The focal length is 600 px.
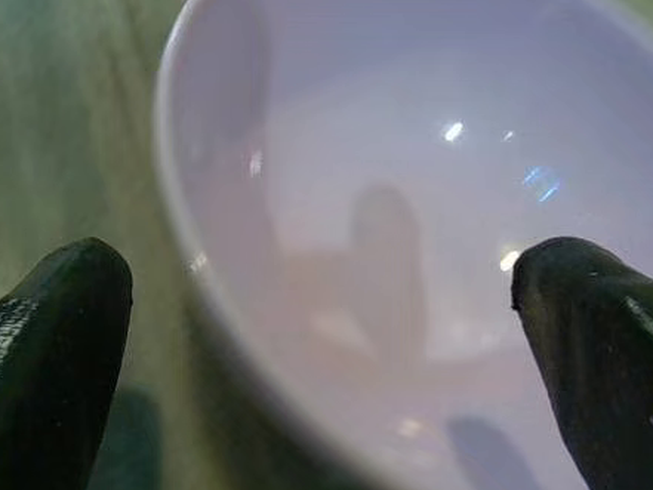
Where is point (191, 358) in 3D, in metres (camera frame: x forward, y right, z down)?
(0.124, -0.028, 0.024)

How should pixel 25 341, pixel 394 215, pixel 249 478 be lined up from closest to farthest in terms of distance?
pixel 25 341 < pixel 249 478 < pixel 394 215

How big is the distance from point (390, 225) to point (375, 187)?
1.2 centimetres

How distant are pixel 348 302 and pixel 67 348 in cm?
8.1

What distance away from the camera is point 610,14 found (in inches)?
7.02

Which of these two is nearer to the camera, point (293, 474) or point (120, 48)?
point (293, 474)

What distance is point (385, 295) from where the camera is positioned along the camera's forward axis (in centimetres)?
14.7

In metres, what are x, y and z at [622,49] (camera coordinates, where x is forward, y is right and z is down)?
(0.175, 0.085, -0.056)

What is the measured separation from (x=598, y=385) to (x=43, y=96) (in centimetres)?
13.9

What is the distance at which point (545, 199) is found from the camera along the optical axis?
171 millimetres

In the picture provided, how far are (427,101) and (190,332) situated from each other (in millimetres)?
98

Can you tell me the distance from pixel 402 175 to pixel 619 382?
0.322 ft

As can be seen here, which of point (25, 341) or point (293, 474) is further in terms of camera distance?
point (293, 474)

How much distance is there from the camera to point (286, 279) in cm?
14.0

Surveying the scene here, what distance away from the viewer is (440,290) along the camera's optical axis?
0.153 m

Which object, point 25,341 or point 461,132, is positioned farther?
point 461,132

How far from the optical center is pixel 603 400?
79 millimetres

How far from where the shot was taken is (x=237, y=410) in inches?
4.80

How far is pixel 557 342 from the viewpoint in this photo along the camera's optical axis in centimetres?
9.0

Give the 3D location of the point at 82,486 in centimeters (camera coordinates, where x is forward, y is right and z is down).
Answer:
(7.6, -3.2, 3.1)

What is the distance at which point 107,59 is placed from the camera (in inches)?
6.21

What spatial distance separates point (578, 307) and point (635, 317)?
1.1 centimetres

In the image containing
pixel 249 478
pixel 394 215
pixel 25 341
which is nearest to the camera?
pixel 25 341
